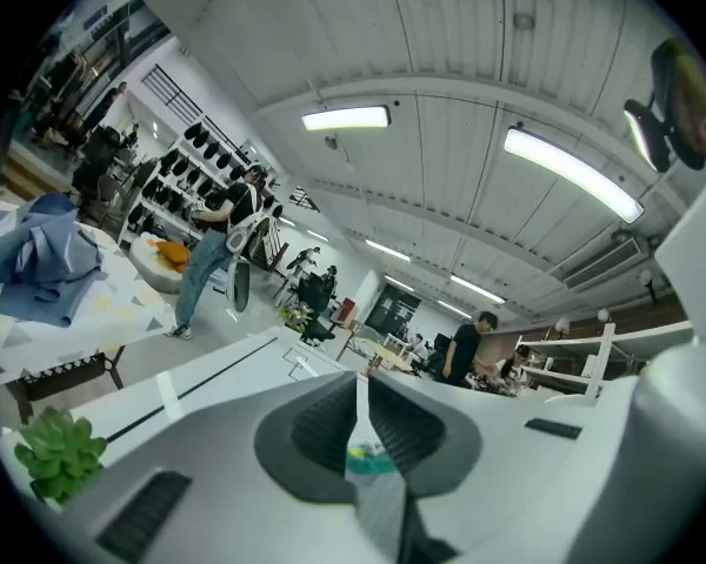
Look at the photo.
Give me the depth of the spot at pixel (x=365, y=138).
201.7 centimeters.

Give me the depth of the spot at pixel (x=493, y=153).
122.4 centimeters.

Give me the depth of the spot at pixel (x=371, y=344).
192.3 centimeters.

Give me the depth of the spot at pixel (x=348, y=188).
339.7 centimeters.

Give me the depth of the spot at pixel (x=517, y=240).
191.4 centimeters.

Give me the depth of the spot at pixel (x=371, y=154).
225.0 centimeters.

